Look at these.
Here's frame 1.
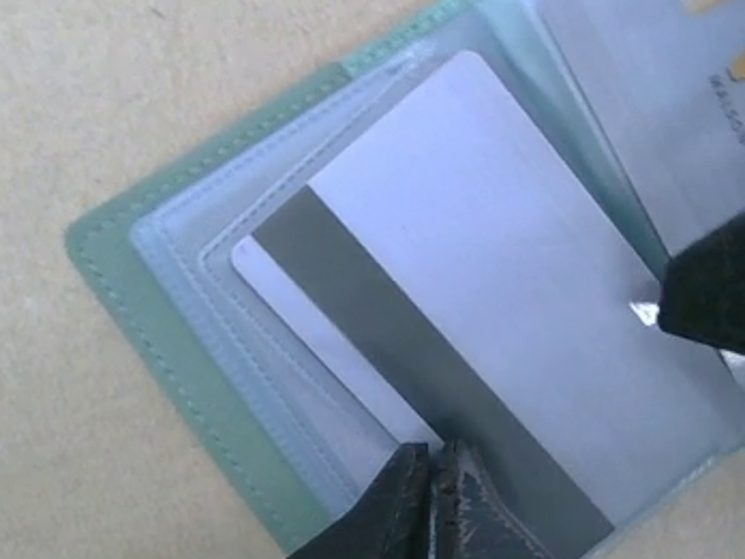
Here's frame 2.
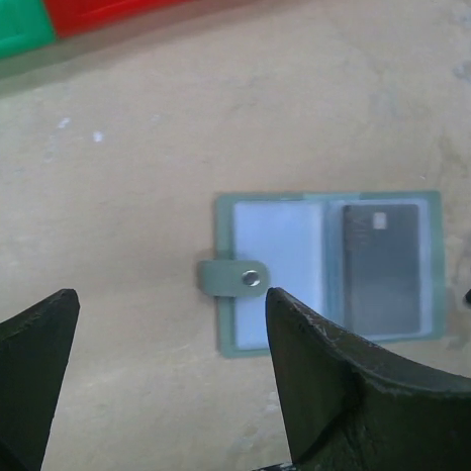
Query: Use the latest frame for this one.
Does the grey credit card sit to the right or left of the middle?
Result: Right.
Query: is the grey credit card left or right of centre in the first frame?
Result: Right.
